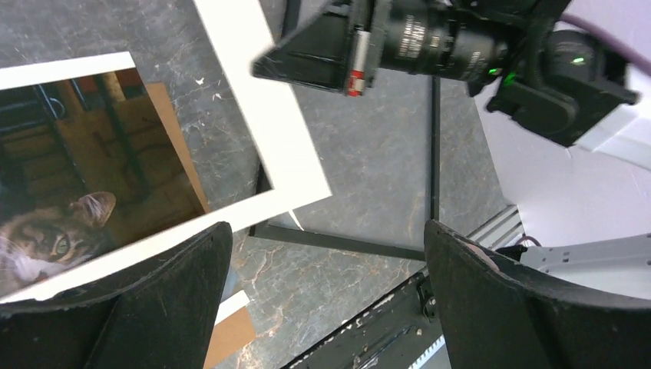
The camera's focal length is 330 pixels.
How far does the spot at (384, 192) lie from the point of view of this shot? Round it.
0.53 m

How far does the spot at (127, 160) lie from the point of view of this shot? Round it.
0.33 m

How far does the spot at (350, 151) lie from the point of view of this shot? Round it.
0.51 m

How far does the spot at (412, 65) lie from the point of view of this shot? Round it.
0.26 m

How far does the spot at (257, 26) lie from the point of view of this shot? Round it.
0.28 m

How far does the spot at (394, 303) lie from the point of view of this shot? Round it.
0.51 m

